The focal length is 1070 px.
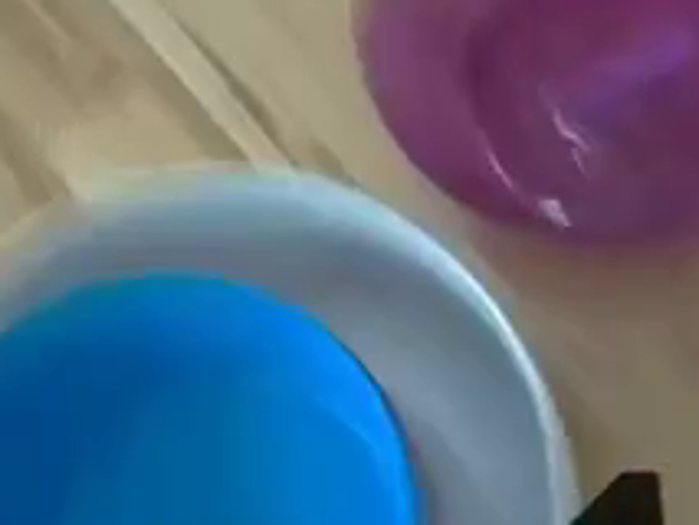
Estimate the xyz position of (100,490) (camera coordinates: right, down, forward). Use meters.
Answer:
(-0.062, 0.059, 0.293)

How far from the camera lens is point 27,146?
389 mm

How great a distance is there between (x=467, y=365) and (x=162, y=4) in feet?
0.60

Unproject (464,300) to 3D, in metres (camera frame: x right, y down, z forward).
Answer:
(0.028, 0.009, 0.262)

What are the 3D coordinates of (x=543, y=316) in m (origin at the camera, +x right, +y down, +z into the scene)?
(0.056, 0.016, 0.308)

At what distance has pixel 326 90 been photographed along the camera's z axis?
356 mm

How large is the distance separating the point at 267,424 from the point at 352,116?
10.5 centimetres

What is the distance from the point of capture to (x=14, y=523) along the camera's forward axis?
0.929 feet

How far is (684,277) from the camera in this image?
29.6 cm

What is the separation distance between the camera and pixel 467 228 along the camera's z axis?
0.33m

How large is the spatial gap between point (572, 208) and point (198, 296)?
11.0 centimetres

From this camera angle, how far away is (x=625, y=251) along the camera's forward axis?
30.5cm

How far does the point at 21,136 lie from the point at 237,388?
143mm

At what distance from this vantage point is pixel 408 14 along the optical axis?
1.093 feet

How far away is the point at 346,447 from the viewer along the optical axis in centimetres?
29.5

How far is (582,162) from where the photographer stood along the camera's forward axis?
31.7cm

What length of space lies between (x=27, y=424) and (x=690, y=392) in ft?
0.56

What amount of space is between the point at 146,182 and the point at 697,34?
0.18 metres
